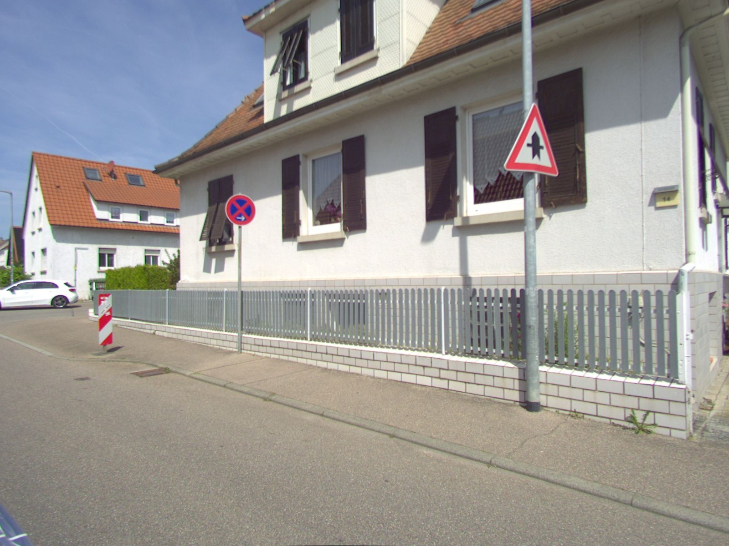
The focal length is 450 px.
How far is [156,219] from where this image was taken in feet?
101

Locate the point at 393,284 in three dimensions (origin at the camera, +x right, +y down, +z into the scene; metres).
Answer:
(0.48, 0.19, 7.67)

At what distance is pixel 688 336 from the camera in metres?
4.31

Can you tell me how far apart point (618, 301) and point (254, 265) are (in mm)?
7522

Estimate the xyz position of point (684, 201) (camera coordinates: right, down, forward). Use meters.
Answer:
(3.54, -0.77, 5.23)

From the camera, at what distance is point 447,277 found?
7.06m

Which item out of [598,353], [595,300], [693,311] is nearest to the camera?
[693,311]

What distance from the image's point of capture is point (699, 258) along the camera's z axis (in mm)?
5173

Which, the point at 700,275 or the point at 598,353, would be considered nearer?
the point at 700,275

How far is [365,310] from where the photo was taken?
756cm

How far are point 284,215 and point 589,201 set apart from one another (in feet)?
19.3

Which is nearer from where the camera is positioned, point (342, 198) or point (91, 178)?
point (342, 198)

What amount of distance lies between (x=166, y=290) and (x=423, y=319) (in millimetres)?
9505

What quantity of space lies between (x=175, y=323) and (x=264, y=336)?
334 centimetres

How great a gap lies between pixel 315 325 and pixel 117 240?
2494cm

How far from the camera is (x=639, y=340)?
541 centimetres

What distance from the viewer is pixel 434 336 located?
19.8ft

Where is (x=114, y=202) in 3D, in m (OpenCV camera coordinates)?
(-16.44, -4.54, 29.11)

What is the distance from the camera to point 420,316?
20.5 feet

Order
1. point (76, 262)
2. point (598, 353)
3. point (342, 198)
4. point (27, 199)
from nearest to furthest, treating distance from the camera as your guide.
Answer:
1. point (598, 353)
2. point (342, 198)
3. point (76, 262)
4. point (27, 199)

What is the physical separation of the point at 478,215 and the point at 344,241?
2.70 meters

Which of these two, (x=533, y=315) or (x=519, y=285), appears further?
(x=519, y=285)

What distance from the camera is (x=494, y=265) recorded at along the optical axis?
660cm
